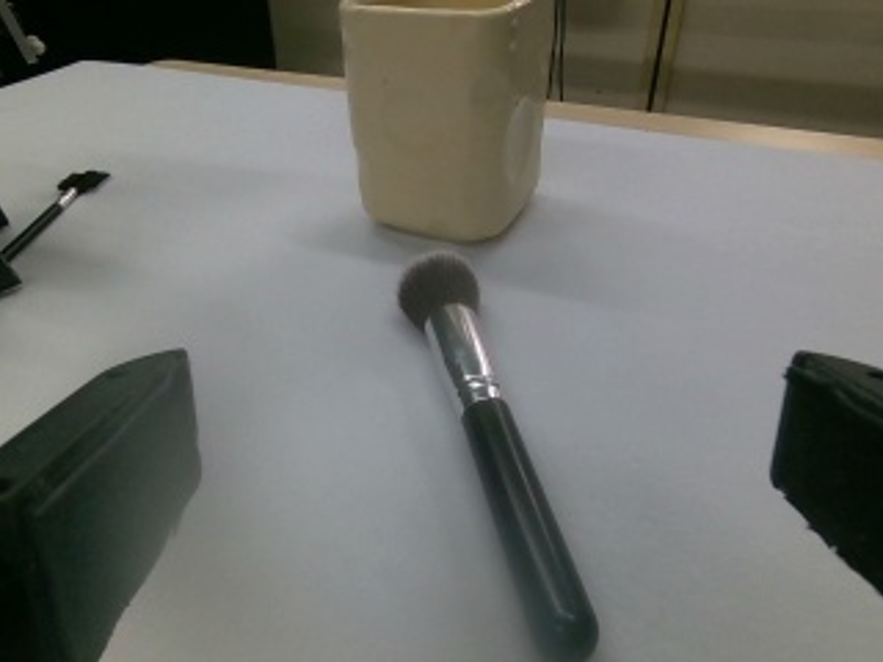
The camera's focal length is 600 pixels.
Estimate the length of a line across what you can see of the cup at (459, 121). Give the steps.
True span ~ 9.2 cm
Edges: (351, 121), (542, 121)
Span in the image = 542 - 351 = 191 px
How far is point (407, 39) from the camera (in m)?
0.25
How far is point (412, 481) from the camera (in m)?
0.19
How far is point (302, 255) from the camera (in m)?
0.30
